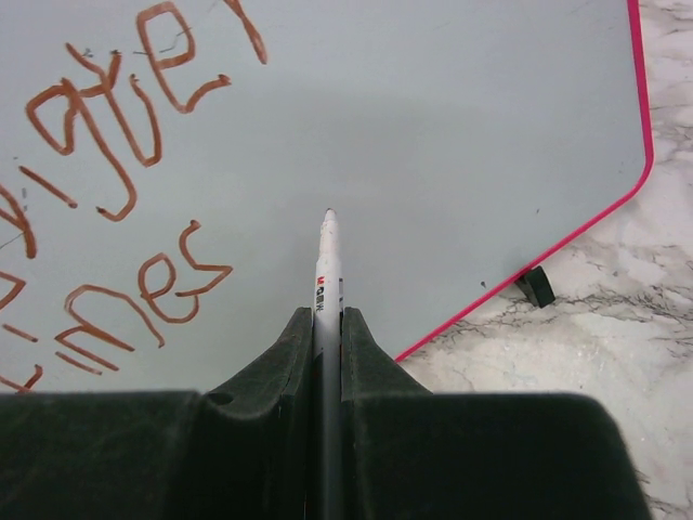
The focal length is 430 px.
The surface at (577, 319) vs the surface at (308, 299), which is nearer the lens?
=> the surface at (308, 299)
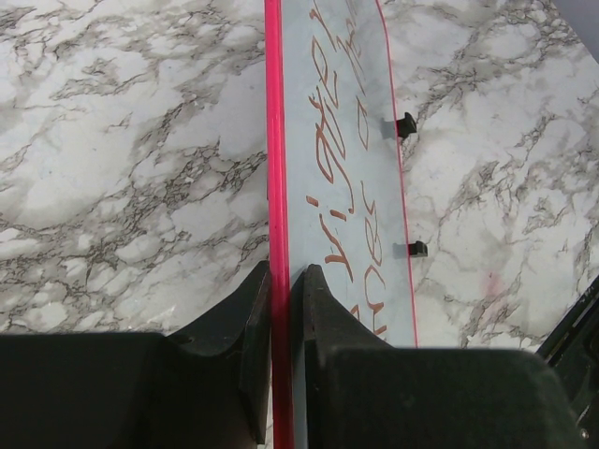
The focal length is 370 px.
The surface at (363, 321) vs the surface at (555, 219), which is nearer the lens?
=> the surface at (363, 321)
